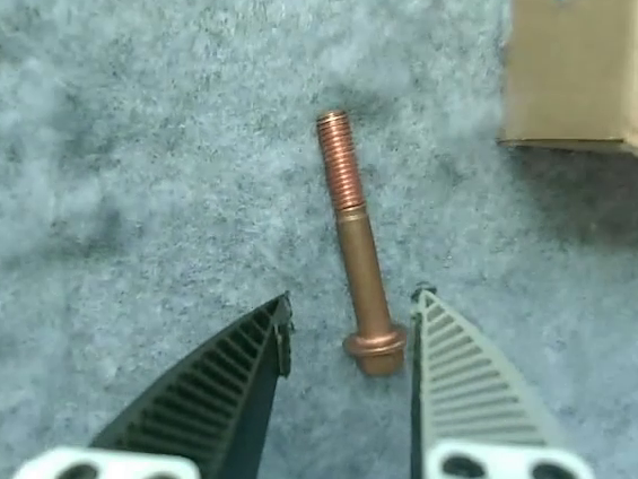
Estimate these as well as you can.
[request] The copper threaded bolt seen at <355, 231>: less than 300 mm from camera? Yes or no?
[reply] Yes.
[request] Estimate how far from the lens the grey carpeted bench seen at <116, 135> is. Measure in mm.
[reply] About 135 mm from the camera.
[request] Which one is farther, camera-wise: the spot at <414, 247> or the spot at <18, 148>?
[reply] That's the spot at <414, 247>.
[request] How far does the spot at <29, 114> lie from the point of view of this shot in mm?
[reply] 129 mm or so.
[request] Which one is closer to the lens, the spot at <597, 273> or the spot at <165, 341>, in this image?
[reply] The closer one is the spot at <165, 341>.
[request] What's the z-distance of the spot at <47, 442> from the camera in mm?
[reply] It's about 142 mm away.
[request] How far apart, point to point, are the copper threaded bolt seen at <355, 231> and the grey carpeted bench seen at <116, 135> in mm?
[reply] Looks like 70 mm.
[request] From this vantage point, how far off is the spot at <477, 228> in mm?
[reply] 160 mm from the camera.
